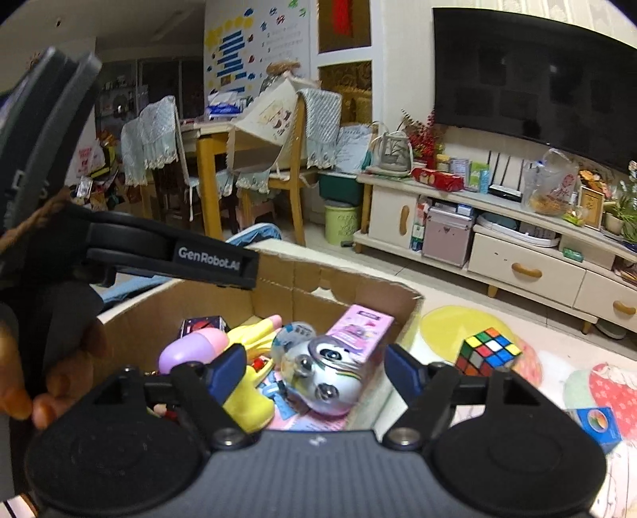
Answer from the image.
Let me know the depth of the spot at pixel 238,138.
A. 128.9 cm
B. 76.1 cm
A
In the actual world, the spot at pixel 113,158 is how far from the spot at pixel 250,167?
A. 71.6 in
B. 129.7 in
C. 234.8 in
A
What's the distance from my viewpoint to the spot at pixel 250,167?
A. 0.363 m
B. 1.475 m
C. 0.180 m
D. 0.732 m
B
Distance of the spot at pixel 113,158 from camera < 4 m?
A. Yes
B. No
A
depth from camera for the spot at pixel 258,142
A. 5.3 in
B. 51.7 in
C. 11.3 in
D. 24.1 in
B
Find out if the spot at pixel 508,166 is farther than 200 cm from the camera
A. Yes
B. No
B
